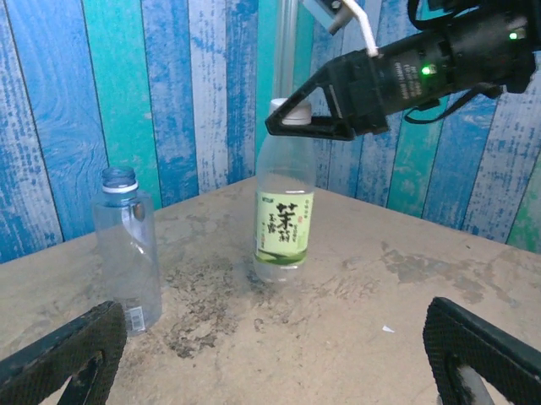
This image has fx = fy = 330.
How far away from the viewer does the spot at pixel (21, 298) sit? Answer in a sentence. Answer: The spot at pixel (21, 298) sits about 40.4 centimetres away.
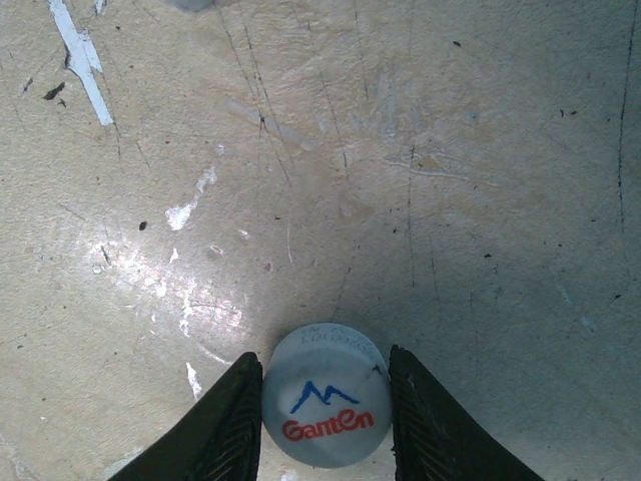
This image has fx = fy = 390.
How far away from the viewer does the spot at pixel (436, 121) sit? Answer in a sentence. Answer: The spot at pixel (436, 121) sits about 9.2 centimetres away.
